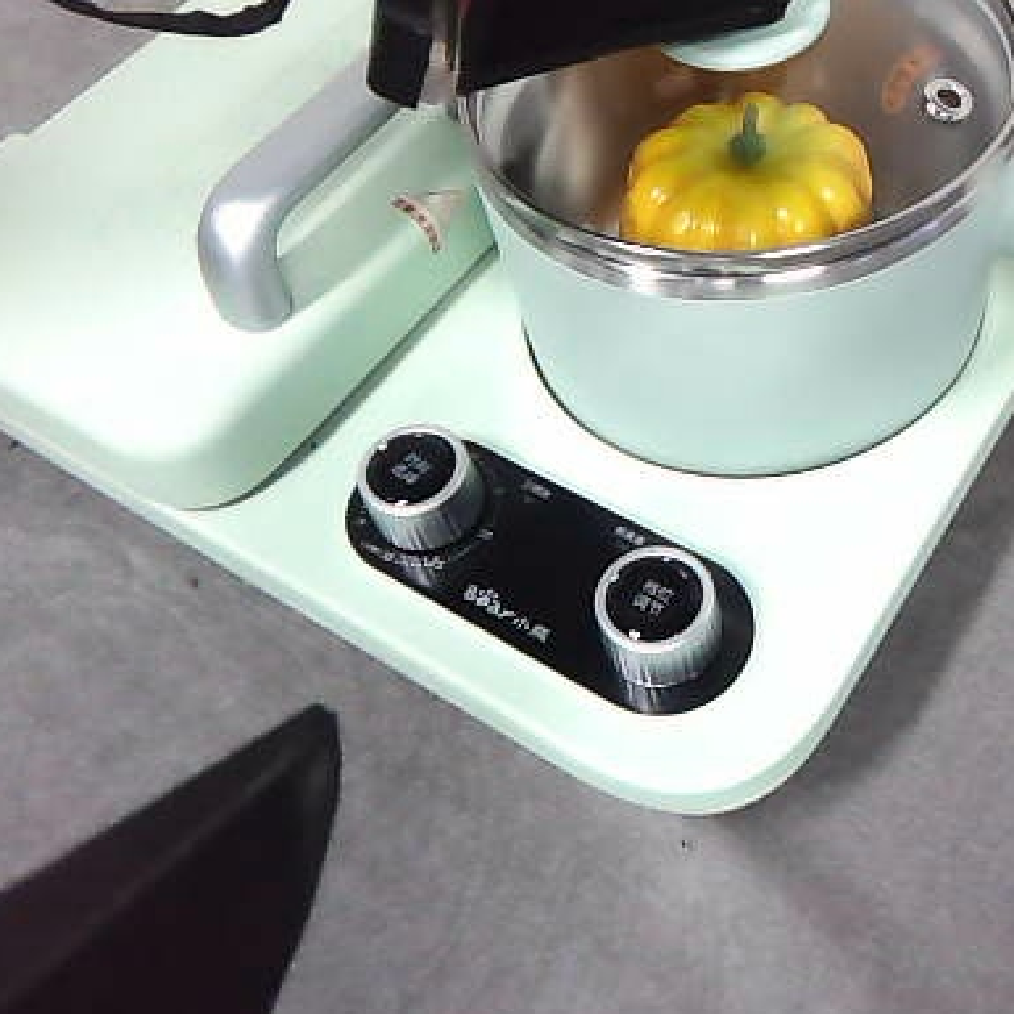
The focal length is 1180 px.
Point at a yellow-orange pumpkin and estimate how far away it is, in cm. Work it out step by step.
Position in the image: (746, 180)
Endpoints: (628, 171), (870, 171)
Apparent size = 870 - 628 = 242 px
True size ≈ 7.5 cm
Distance = focal length × true size / apparent size = 1180 × 7.5 / 242 = 36.6 cm
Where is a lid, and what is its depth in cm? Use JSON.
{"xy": [899, 27], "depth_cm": 34.5}
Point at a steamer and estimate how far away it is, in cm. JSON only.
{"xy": [767, 370], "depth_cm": 31.8}
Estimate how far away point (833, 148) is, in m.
0.363
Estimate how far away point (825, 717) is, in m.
0.316
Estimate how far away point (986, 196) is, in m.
0.309
